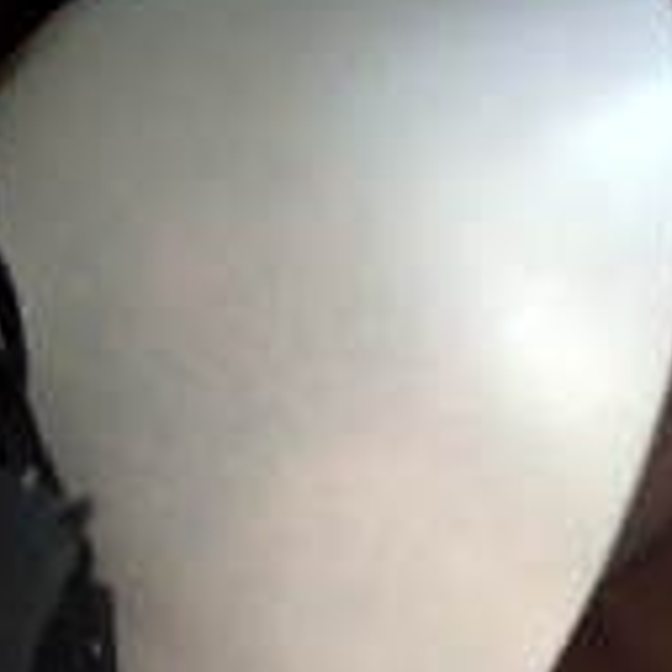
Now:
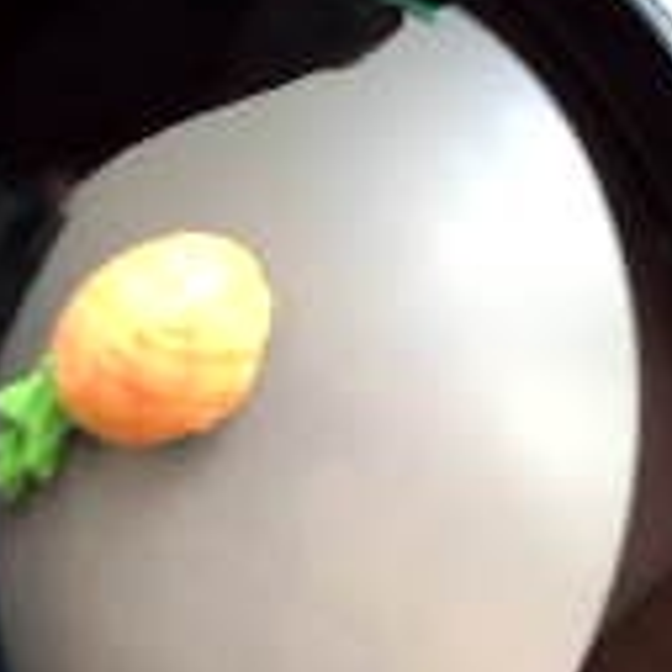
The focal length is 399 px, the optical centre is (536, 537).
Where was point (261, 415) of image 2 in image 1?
out of view
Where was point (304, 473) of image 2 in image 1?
out of view
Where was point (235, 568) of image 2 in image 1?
out of view
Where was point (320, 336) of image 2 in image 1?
out of view
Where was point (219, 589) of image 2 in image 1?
out of view
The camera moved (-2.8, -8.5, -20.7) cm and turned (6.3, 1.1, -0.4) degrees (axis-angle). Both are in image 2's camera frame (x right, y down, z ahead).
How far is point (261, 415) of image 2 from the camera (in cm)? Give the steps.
Same point in image 1: out of view, so can't triangulate
Estimated depth ≈ 18.3 cm
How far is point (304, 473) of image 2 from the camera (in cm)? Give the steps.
Same point in image 1: out of view, so can't triangulate
Estimated depth ≈ 20.2 cm
